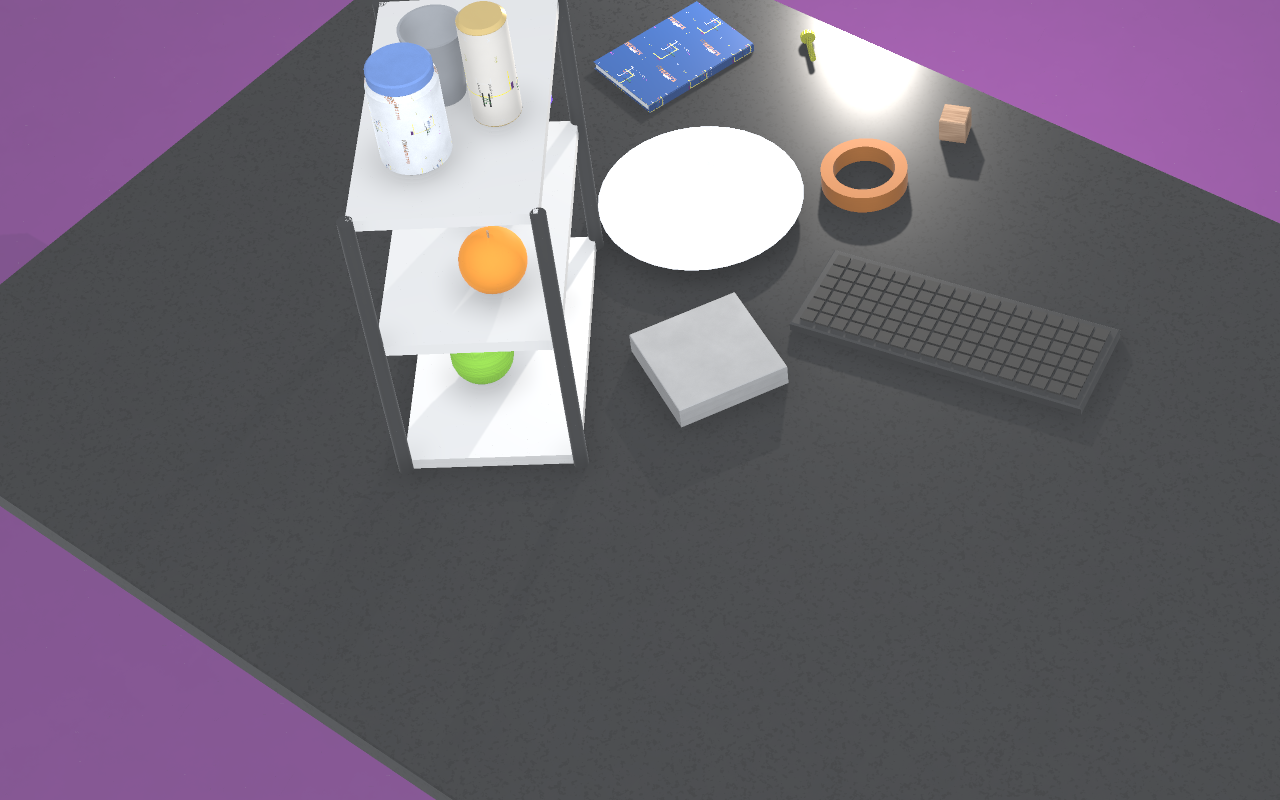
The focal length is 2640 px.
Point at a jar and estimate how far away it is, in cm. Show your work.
Position in the image: (407, 109)
Endpoints: (393, 43), (420, 174)
Size in the image = √((420 − 393)² + (174 − 43)²) = 134 px
Actual size ≈ 13.9 cm
Distance from the camera = focal length × actual size ÷ size in the image = 2640 × 13.9 ÷ 134 = 273.9 cm
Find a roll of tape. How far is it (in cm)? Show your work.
Position in the image: (865, 196)
Endpoints: (821, 175), (907, 175)
Size in the image = 907 − 821 = 86 px
Actual size ≈ 10.4 cm
Distance from the camera = focal length × actual size ÷ size in the image = 2640 × 10.4 ÷ 86 = 319.3 cm
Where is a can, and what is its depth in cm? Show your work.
Position in the image: (489, 63)
Endpoints: (464, 68), (513, 59)
Size in the image = √((513 − 464)² + (68 − 59)²) = 50 px
Actual size ≈ 5.2 cm
Distance from the camera = focal length × actual size ÷ size in the image = 2640 × 5.2 ÷ 50 = 274.6 cm
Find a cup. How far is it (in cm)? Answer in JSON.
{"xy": [439, 44], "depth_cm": 281.7}
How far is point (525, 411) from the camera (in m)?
3.03
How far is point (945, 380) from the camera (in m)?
3.02
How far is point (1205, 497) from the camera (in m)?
2.87
